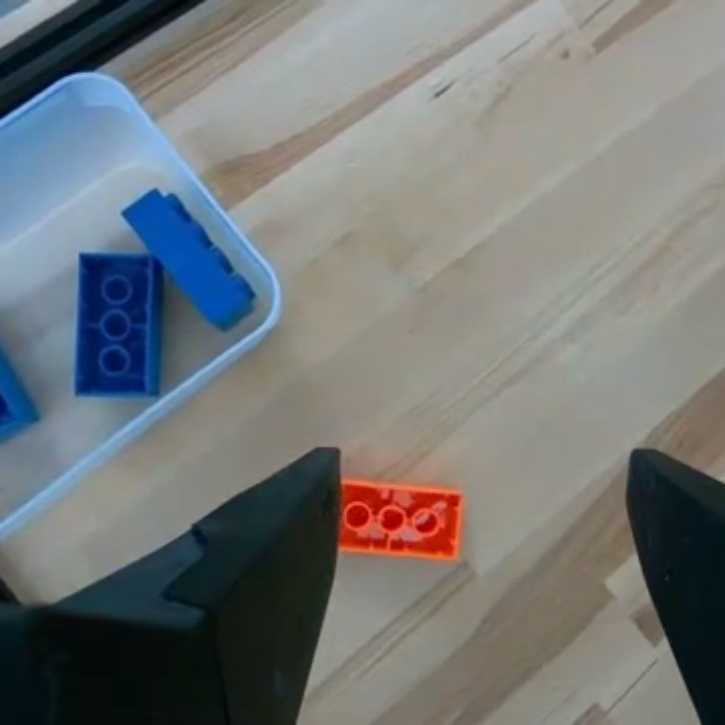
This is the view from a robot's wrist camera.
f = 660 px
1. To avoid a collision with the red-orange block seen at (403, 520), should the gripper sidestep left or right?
right
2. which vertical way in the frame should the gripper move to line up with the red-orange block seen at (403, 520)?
down
